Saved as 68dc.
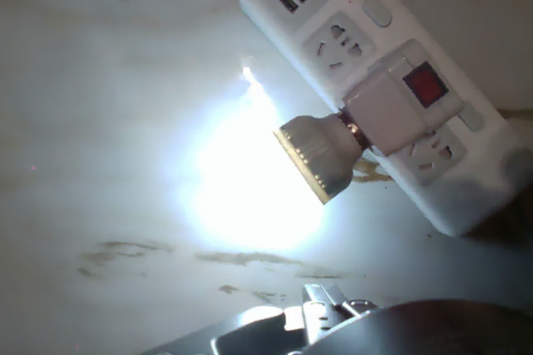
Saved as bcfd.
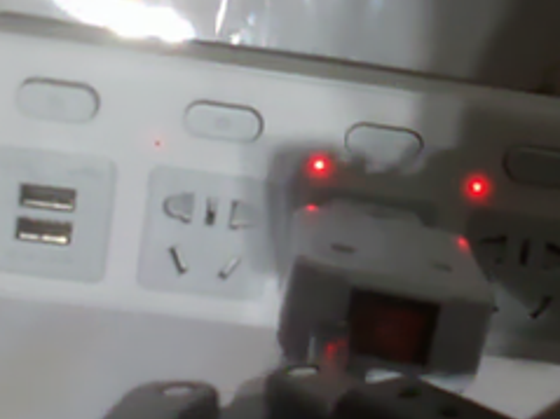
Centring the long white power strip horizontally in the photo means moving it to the right.
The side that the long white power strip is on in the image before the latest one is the right.
